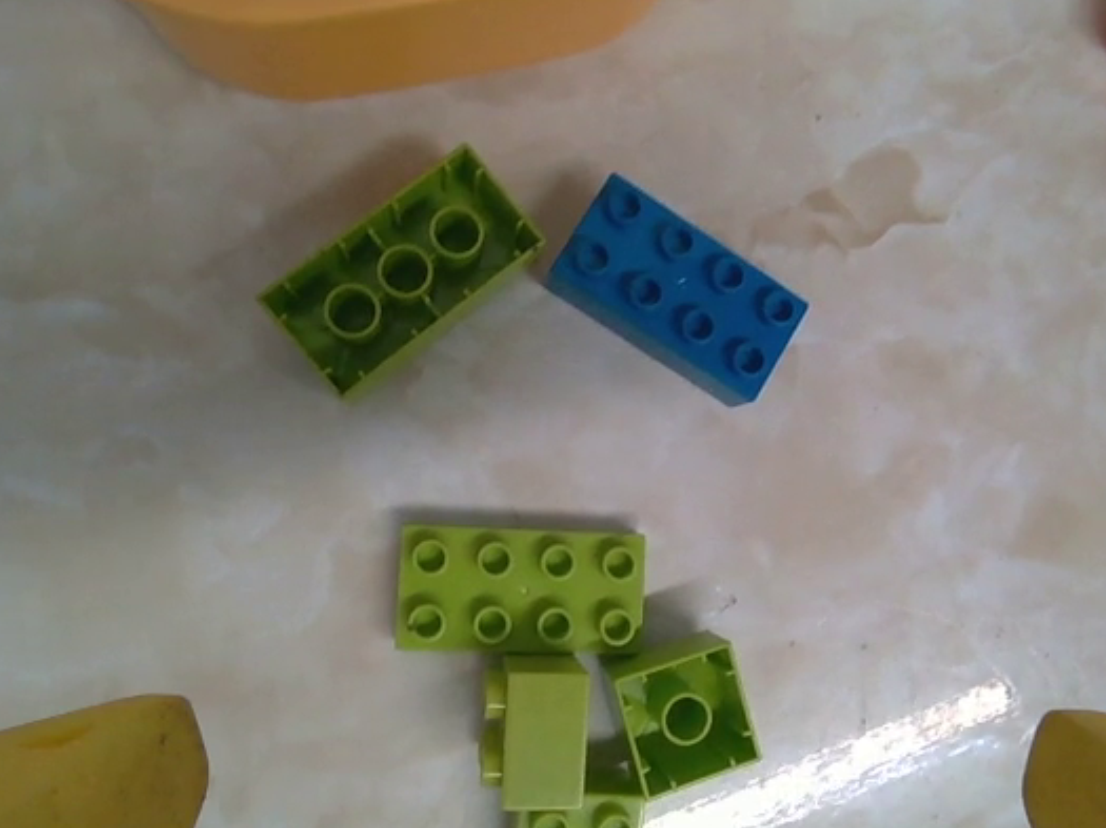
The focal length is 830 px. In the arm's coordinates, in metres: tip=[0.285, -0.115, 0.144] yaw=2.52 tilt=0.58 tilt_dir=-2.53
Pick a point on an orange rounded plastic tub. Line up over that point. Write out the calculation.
Orange rounded plastic tub: at (283, 13)
Going straight down, the gripper lands at: (514, 619)
Gap right in the picture ≈ -0.050 m
Gap up in the picture ≈ 0.120 m
Picture right, in the arm's axes = (cos(yaw), sin(yaw)) = (cos(2.52), sin(2.52)) = (-0.813, 0.582)
Picture up, in the arm's axes = (-sin(yaw), cos(yaw)) = (-0.582, -0.813)
Move = gap right * picture right + gap up * picture up = -0.050 * (-0.813, 0.582) + 0.120 * (-0.582, -0.813) = (-0.029, -0.127) m
Goal = tip + move = (0.285, -0.115) + (-0.029, -0.127) = (0.256, -0.242) m
Length of the move = sqrt((-0.029)^2 + (-0.127)^2) = 0.130 m
Lined up already (within 0.02 m)? 0.130 >= 0.02, so no
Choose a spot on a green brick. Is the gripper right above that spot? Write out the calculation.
Green brick: at (382, 289)
Going straight down, the gripper lands at: (514, 619)
Gap right in the picture ≈ -0.034 m
Gap up in the picture ≈ 0.082 m
Picture right, in the arm's axes = (cos(yaw), sin(yaw)) = (cos(2.52), sin(2.52)) = (-0.813, 0.582)
Picture up, in the arm's axes = (-sin(yaw), cos(yaw)) = (-0.582, -0.813)
Move = gap right * picture right + gap up * picture up = -0.034 * (-0.813, 0.582) + 0.082 * (-0.582, -0.813) = (-0.020, -0.086) m
Goal = tip + move = (0.285, -0.115) + (-0.020, -0.086) = (0.265, -0.201) m
Length of the move = sqrt((-0.020)^2 + (-0.086)^2) = 0.088 m
Lined up (within 0.02 m)? 0.088 >= 0.02, so no
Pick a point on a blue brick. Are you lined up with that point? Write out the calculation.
Blue brick: at (645, 272)
Going straight down, the gripper lands at: (514, 619)
Gap right in the picture ≈ 0.031 m
Gap up in the picture ≈ 0.089 m
Picture right, in the arm's axes = (cos(yaw), sin(yaw)) = (cos(2.52), sin(2.52)) = (-0.813, 0.582)
Picture up, in the arm's axes = (-sin(yaw), cos(yaw)) = (-0.582, -0.813)
Move = gap right * picture right + gap up * picture up = 0.031 * (-0.813, 0.582) + 0.089 * (-0.582, -0.813) = (-0.077, -0.054) m
Goal = tip + move = (0.285, -0.115) + (-0.077, -0.054) = (0.208, -0.169) m
Length of the move = sqrt((-0.077)^2 + (-0.054)^2) = 0.094 m
Lined up (within 0.02 m)? 0.094 >= 0.02, so no
